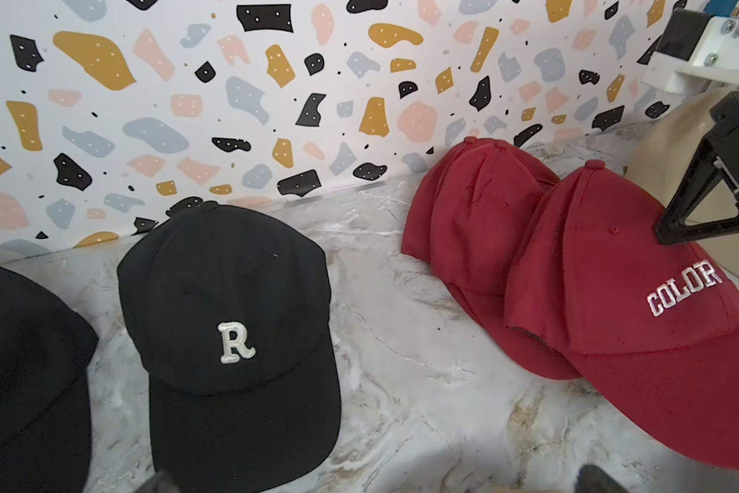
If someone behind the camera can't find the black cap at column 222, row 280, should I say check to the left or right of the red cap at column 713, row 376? Left
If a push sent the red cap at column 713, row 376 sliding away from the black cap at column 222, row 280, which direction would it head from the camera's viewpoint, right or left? Right
